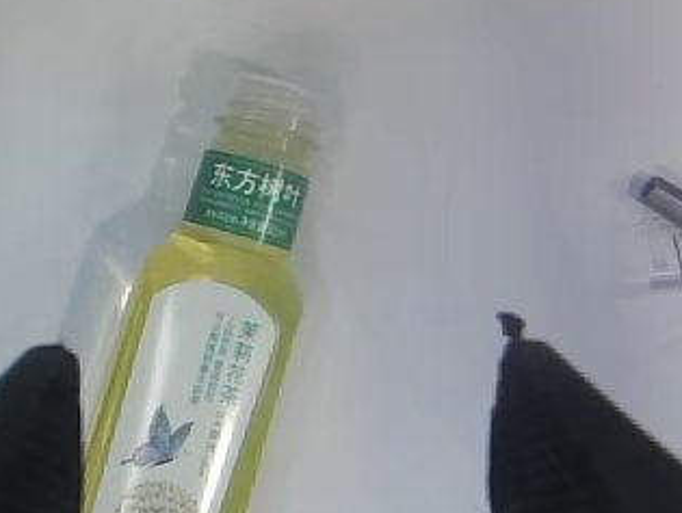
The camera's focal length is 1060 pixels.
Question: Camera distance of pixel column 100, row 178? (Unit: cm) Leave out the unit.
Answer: 40.8

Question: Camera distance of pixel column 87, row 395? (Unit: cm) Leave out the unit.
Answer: 40.5

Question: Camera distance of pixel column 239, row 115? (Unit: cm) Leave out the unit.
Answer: 37.5

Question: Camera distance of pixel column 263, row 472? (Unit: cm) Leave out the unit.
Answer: 41.7

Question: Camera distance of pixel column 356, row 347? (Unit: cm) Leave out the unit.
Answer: 42.3

